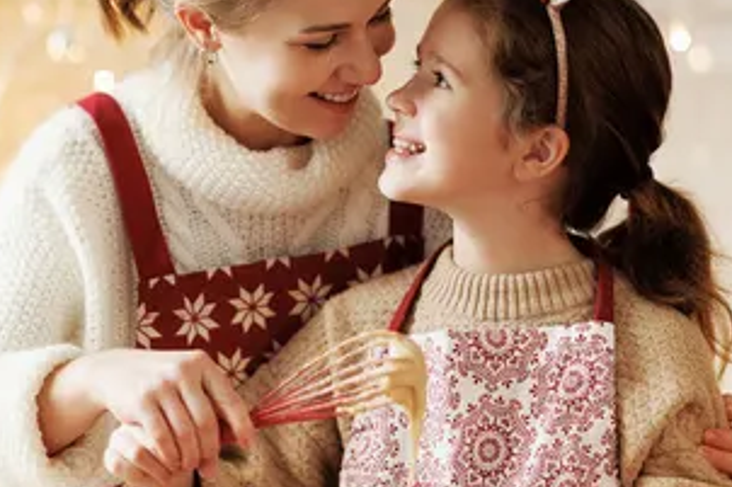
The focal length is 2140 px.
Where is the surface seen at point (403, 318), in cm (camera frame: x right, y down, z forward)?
(3, 7, 191)

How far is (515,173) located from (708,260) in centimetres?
20

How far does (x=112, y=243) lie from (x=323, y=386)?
35 cm

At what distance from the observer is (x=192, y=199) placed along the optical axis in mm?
1979

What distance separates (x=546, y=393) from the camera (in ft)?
5.95

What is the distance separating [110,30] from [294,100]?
26cm

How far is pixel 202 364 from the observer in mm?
1591

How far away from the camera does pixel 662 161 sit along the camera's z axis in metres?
3.24

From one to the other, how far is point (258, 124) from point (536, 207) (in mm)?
278

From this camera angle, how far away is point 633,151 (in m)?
1.93

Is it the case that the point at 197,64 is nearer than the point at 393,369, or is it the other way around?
the point at 393,369

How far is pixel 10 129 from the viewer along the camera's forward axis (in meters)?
3.29

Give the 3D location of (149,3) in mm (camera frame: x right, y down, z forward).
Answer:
(-205, -227, 2017)

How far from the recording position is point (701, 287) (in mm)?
1897

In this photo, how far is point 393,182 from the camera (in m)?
1.84

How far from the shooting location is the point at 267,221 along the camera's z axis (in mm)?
1995

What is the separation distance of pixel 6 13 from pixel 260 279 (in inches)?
56.7

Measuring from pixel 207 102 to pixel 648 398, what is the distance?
51 centimetres

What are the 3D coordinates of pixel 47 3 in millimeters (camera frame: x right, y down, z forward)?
(-480, -362, 3208)
